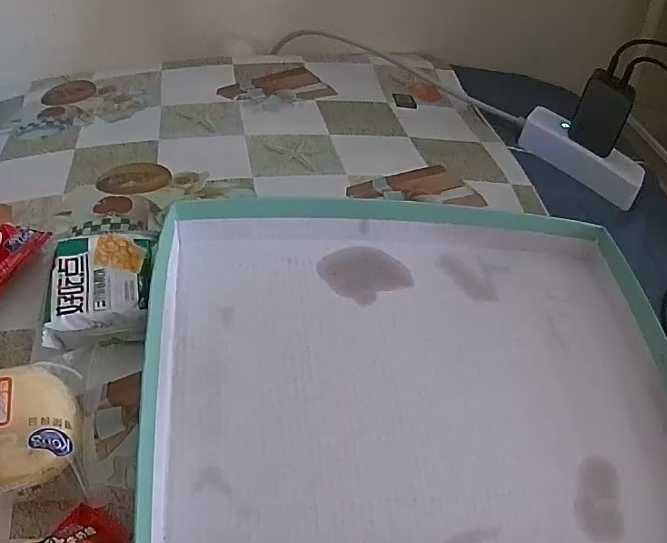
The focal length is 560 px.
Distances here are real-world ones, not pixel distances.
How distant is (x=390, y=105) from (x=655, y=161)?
0.31 metres

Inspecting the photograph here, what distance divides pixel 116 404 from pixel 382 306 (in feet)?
0.51

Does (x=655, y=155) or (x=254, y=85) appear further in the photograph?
(x=655, y=155)

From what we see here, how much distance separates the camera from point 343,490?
9.28 inches

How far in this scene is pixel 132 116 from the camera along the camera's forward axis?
0.45 m

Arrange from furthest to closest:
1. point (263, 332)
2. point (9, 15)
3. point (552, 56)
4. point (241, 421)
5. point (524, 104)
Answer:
point (552, 56)
point (524, 104)
point (9, 15)
point (263, 332)
point (241, 421)

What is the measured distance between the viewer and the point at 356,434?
0.844 feet

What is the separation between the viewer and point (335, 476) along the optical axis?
0.788 feet

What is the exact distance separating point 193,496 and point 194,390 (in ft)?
0.18

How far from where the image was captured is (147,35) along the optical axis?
0.51 m

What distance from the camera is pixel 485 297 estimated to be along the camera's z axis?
337 millimetres

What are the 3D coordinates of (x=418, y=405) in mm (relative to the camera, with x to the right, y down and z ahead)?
(44, 65, 274)

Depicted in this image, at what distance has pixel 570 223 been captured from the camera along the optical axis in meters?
0.36

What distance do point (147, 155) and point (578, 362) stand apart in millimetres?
329

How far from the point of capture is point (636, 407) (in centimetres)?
29.7

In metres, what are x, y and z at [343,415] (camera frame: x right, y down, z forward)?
(0.005, 0.068, 0.263)

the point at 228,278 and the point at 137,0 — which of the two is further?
the point at 137,0
